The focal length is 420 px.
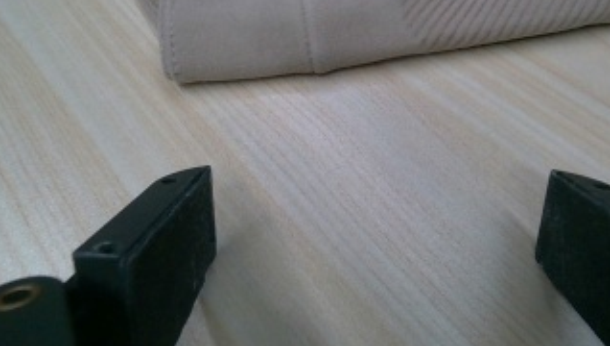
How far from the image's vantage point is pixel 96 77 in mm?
134

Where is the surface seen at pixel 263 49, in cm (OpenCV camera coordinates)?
(-1.2, -3.7, 12.5)

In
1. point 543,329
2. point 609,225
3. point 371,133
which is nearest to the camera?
point 609,225

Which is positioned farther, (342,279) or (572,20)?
(572,20)

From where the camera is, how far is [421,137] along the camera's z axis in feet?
0.386

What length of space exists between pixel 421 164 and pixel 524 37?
6.3 centimetres

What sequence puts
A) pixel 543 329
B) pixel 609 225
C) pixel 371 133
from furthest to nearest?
pixel 371 133, pixel 543 329, pixel 609 225

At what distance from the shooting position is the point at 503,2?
124mm

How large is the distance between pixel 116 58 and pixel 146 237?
0.093 metres

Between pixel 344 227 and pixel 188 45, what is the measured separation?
71 millimetres

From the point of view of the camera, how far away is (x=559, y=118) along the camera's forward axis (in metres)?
0.119

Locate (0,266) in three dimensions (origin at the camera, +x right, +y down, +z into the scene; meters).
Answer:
(-0.075, 0.023, 0.108)

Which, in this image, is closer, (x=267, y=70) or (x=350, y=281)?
(x=350, y=281)

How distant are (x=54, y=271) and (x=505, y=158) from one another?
0.396 ft

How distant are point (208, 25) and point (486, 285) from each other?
0.105m

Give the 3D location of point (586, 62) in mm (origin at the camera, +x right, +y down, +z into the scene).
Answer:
(91, -36, 127)

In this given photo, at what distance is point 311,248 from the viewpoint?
0.342 feet

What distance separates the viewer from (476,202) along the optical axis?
10.8 cm

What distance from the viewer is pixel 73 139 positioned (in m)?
0.124

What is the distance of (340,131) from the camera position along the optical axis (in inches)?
4.70

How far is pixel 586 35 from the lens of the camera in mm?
133

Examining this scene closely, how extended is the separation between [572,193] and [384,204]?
0.149 feet
